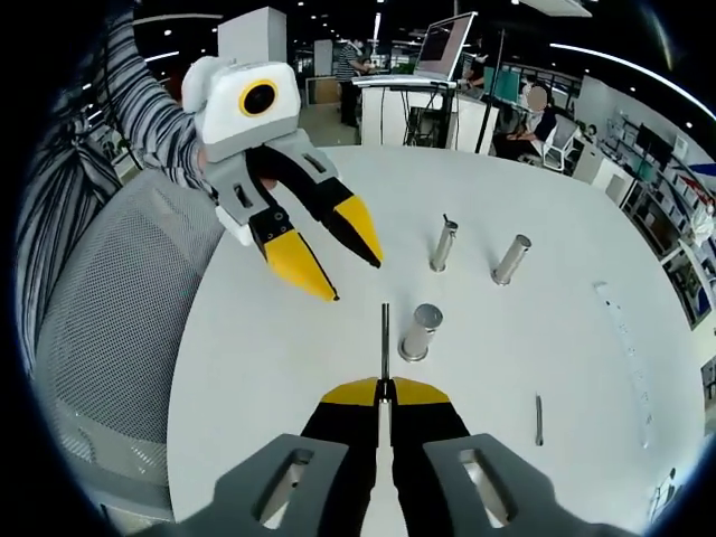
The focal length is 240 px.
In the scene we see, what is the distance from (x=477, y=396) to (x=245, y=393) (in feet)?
0.662

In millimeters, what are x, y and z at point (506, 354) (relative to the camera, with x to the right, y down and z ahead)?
(131, 78, 197)

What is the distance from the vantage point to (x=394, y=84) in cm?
44.0

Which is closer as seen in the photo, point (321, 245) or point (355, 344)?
point (355, 344)

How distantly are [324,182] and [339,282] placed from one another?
119 millimetres

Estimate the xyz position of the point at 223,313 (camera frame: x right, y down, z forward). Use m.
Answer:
(-0.159, 0.042, 0.214)

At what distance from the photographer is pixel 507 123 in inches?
68.25

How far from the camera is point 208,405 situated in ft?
0.498

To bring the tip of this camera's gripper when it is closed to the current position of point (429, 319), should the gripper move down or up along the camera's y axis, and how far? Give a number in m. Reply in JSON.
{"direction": "up", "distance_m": 0.032}

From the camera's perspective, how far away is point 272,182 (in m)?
0.178

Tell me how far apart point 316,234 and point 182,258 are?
0.616 feet

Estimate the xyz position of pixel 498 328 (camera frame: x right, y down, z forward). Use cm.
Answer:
(13.0, 5.6, 21.6)

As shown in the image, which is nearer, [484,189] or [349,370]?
[349,370]

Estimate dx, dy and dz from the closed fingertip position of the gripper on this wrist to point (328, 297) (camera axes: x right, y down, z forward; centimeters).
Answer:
(-2.8, -4.9, 0.3)

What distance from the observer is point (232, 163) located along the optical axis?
13.3cm

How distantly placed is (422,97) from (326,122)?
85.87 inches

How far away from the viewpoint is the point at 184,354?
0.587 ft

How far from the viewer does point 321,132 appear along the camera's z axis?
275.0 cm

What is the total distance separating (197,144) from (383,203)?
10.46 inches

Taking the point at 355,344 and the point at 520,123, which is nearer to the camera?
the point at 355,344

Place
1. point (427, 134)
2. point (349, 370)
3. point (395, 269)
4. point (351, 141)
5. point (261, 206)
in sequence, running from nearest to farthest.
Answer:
1. point (261, 206)
2. point (349, 370)
3. point (395, 269)
4. point (427, 134)
5. point (351, 141)

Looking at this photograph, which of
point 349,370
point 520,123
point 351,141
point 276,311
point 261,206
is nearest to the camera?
point 261,206

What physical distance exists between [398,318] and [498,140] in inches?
94.61

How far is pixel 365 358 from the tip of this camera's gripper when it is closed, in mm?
72

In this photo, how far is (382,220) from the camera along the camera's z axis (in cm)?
31.6

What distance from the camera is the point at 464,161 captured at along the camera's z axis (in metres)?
0.480

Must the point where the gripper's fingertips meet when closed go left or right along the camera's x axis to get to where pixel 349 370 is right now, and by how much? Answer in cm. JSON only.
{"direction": "left", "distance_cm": 2.3}
